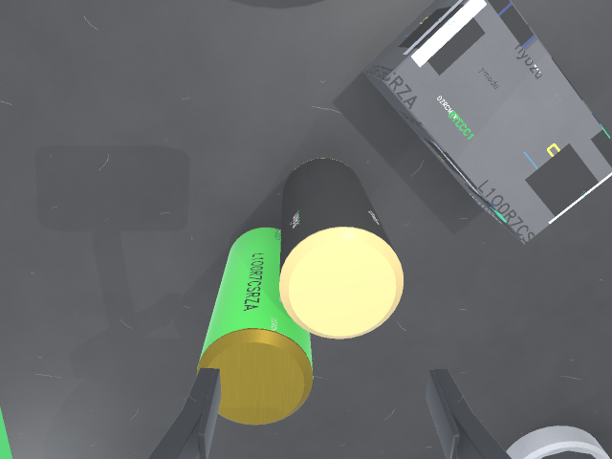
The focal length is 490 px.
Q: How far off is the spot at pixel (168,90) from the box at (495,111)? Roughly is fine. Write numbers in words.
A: nineteen centimetres
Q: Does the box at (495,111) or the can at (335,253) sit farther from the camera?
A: the box
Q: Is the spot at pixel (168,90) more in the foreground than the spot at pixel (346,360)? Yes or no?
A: yes
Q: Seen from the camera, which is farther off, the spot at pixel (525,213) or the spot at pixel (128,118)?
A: the spot at pixel (128,118)
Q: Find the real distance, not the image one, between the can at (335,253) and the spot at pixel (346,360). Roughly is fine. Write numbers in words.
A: twenty centimetres
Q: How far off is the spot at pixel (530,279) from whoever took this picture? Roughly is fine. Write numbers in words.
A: thirty-six centimetres
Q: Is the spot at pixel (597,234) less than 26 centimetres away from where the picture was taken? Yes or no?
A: no
